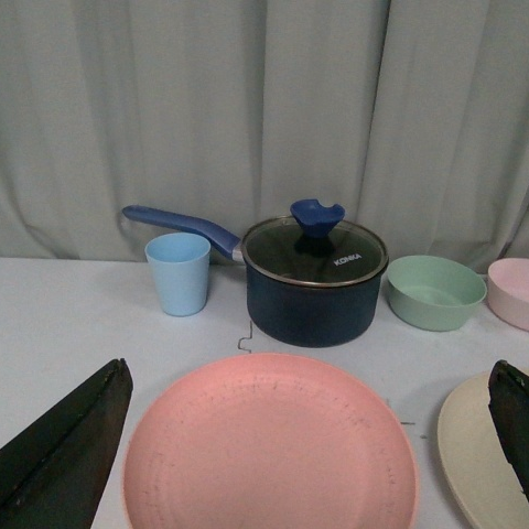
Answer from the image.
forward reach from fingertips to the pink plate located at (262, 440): 0.18 m
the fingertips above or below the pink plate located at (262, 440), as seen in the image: above
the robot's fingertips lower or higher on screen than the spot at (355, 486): higher
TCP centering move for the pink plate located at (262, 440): 0.01 m left, 0.25 m down
